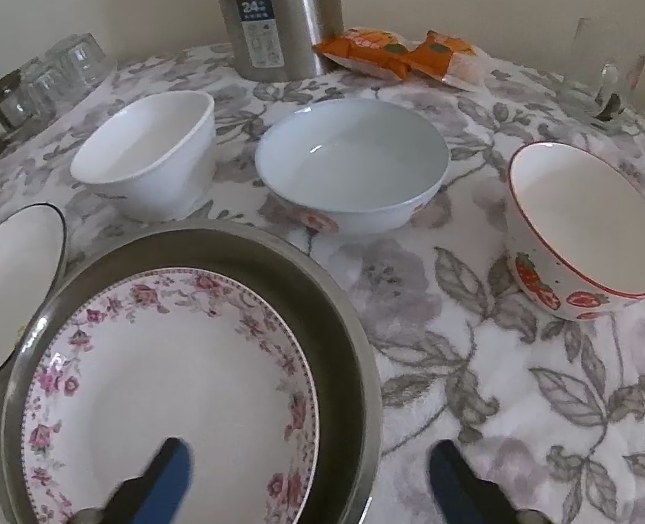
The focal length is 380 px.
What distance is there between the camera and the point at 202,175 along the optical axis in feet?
0.886

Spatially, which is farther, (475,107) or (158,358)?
(475,107)

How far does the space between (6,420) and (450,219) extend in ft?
1.068

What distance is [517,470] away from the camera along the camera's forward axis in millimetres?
152

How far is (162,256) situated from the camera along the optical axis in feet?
0.723

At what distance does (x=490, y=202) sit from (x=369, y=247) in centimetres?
10.1

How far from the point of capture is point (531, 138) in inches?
11.81

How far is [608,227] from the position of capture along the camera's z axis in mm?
215

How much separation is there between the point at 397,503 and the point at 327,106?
0.818ft

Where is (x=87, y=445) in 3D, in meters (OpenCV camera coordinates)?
(-0.144, 0.104, 0.173)

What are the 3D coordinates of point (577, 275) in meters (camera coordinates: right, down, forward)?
(0.121, 0.000, 0.149)

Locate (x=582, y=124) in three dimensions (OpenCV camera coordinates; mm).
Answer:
(280, -169, 319)

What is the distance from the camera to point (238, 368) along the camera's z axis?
0.638ft

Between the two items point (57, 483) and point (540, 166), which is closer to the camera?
point (57, 483)

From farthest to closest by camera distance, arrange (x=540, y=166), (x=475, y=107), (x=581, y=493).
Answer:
(x=475, y=107) → (x=540, y=166) → (x=581, y=493)

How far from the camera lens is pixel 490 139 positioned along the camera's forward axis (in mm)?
298

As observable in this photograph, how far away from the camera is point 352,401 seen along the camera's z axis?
153 mm

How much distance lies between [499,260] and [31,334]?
1.030 ft

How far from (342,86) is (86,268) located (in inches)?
11.66

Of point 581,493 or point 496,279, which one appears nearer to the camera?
point 581,493

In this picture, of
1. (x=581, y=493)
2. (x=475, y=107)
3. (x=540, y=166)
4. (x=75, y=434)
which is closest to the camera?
(x=581, y=493)

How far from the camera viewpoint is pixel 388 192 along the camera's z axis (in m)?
0.246

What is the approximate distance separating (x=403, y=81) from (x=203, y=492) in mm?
399
